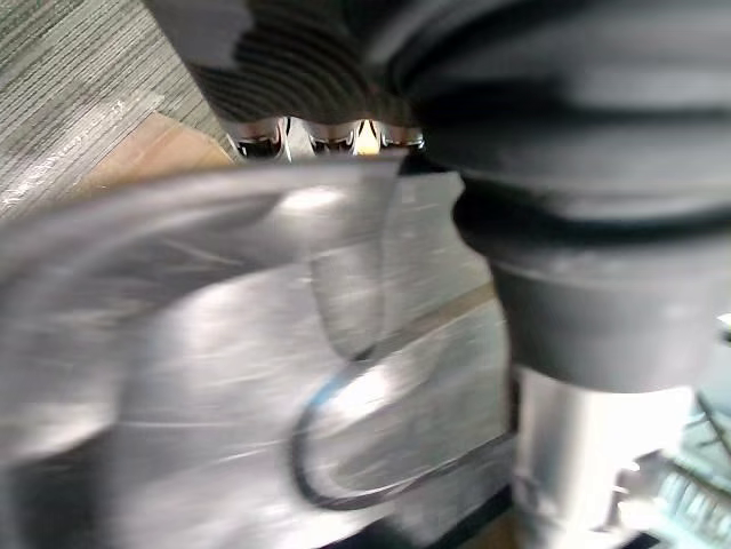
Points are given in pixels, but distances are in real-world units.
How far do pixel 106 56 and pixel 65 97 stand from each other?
9.0 cm

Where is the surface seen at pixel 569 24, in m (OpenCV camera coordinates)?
(0.020, -0.026, 0.035)

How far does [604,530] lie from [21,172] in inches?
30.52

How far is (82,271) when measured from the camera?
0.286 ft

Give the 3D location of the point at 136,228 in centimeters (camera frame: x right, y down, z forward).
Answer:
(-6.0, -1.4, 8.7)

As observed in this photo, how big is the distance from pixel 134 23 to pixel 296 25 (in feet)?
2.315

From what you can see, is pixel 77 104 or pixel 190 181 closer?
pixel 190 181

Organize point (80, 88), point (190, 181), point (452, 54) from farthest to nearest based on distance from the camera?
point (80, 88) → point (190, 181) → point (452, 54)

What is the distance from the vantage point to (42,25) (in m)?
0.475

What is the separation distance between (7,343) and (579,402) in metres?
0.146

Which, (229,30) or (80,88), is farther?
(80,88)

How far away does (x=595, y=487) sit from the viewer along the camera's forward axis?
73 mm

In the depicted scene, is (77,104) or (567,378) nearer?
(567,378)

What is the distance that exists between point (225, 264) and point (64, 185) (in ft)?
1.935

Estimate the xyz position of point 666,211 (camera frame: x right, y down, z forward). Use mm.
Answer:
(39, -10, 46)

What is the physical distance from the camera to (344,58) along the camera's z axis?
0.075 meters

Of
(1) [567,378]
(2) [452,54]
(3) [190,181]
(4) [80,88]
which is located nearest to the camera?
(2) [452,54]

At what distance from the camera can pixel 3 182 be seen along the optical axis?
51.2 centimetres

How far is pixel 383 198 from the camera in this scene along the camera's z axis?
0.363ft

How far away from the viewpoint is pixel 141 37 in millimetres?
559

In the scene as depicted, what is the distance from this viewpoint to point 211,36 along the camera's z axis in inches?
2.81

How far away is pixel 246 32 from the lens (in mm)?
70

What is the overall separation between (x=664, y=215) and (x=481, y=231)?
0.96 inches
